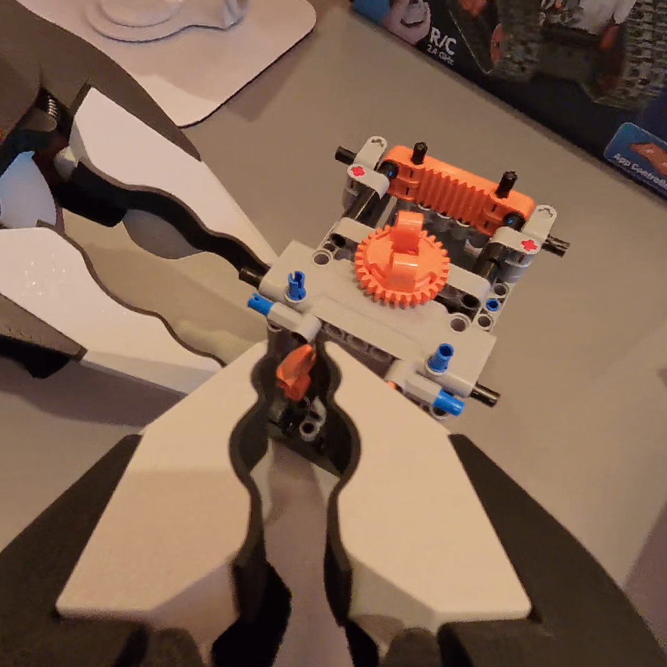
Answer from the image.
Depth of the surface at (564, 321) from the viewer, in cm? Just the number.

26.9

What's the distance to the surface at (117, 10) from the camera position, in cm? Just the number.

36.3

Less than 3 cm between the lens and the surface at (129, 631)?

no

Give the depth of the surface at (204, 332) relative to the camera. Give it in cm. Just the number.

25.0

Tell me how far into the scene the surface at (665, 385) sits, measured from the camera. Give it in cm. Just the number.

25.3

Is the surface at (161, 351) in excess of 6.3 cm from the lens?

yes

